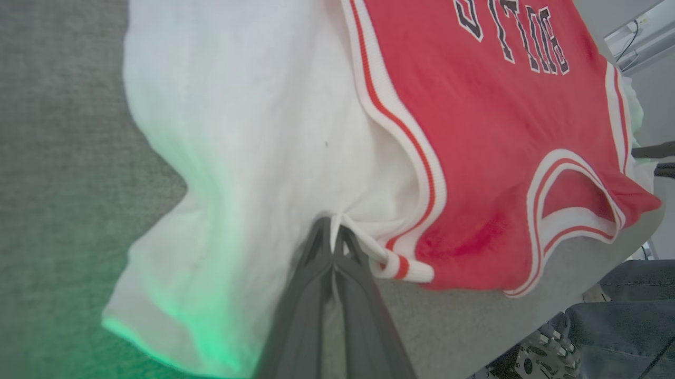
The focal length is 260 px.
distance camera to pixel (48, 217) (m)	0.068
pixel (61, 50) depth (m)	0.075
pixel (112, 162) depth (from camera) (m)	0.079
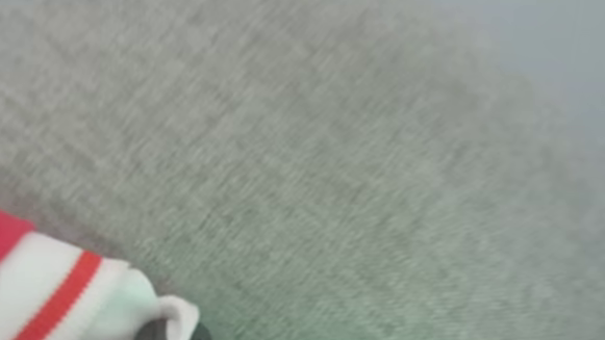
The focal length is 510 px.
distance camera to pixel (308, 125) (m)	0.122
pixel (238, 275) depth (m)	0.104
pixel (55, 269) depth (from camera) (m)	0.079
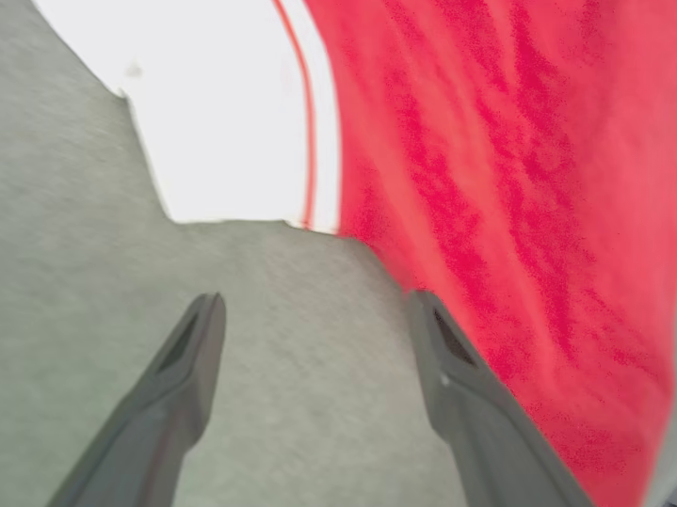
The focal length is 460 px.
distance camera to pixel (26, 273) (m)	0.161
pixel (79, 382) depth (m)	0.162
pixel (251, 129) depth (from camera) (m)	0.193
